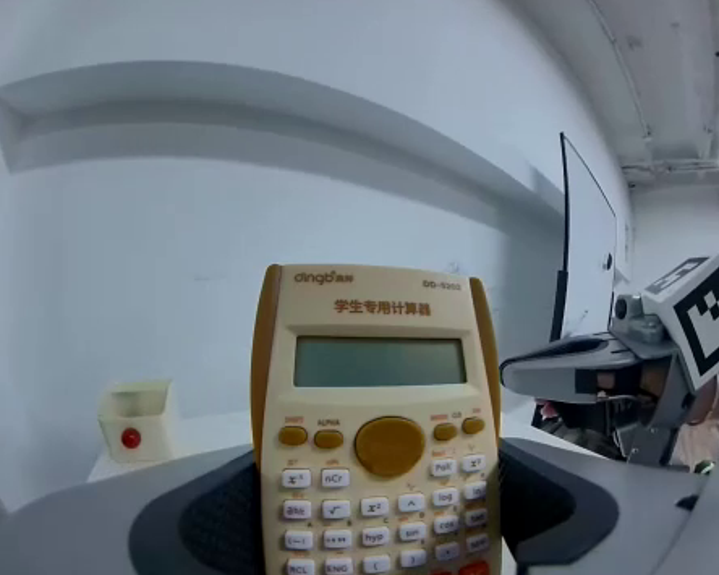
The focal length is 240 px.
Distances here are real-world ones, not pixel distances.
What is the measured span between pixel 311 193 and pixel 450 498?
2.198ft

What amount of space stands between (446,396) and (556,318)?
94.3cm

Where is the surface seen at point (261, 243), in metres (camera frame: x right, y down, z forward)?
(-0.238, -0.108, 0.582)

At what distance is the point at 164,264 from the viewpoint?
48.2cm

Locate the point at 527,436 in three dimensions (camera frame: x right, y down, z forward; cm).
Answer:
(33.3, 29.4, 36.6)

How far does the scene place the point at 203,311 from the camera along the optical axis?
0.524 metres

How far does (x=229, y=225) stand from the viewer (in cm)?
54.5

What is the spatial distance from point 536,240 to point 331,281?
149.3 cm

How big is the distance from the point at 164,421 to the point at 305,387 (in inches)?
14.93

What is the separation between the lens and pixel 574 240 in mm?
738

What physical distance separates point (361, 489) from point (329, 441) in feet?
0.067

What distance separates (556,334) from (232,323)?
3.419ft

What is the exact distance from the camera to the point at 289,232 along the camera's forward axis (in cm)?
61.0

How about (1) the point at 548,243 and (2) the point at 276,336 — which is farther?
(1) the point at 548,243

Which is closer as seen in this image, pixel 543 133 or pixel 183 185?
pixel 183 185

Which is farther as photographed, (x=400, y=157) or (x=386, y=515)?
(x=400, y=157)

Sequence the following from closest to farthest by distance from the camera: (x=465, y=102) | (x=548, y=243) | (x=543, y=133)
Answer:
1. (x=465, y=102)
2. (x=543, y=133)
3. (x=548, y=243)

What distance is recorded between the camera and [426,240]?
31.68 inches

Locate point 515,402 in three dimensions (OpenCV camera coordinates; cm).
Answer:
(96.9, 70.4, 123.2)

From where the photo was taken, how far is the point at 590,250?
0.864m

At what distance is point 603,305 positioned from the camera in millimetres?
1078

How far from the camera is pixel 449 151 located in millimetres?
700

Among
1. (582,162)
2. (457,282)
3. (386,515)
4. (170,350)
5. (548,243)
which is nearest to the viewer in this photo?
(386,515)
